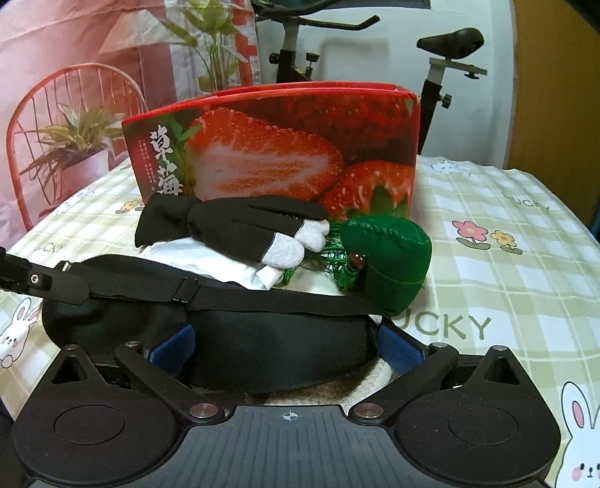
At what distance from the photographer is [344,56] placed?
1027 mm

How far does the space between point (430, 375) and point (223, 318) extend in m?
0.102

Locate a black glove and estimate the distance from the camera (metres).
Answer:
(233,221), 0.215 metres

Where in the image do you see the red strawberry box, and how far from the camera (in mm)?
(285, 150), 224 mm

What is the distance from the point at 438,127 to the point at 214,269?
1.225 m

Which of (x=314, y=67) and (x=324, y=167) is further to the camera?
(x=314, y=67)

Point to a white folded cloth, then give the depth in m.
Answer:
(210, 259), 0.212 m

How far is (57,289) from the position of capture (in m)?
0.131

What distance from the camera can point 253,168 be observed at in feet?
0.800

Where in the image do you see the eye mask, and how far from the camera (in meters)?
[277,353], 0.126 meters

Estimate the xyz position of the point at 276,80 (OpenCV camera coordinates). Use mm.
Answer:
(-44, -779, 1018)

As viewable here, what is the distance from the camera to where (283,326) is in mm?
134

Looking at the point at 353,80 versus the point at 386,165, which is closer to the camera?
the point at 386,165

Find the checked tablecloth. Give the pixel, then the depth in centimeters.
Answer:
(506, 262), 19.5 centimeters

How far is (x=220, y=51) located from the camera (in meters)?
0.732

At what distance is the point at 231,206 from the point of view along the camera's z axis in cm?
23.1

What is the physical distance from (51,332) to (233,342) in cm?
13.7

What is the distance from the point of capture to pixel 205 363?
4.97 inches

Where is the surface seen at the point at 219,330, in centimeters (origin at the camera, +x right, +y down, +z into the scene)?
(-3.3, 3.4, 13.4)

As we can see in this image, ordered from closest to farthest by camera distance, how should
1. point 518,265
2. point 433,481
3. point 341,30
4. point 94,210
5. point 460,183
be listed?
point 433,481, point 518,265, point 460,183, point 94,210, point 341,30

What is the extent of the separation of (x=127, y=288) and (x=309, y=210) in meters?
0.154

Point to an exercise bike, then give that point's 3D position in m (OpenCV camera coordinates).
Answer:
(450,48), at (0.506, -0.661, 0.559)

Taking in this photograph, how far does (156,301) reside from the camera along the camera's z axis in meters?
0.146
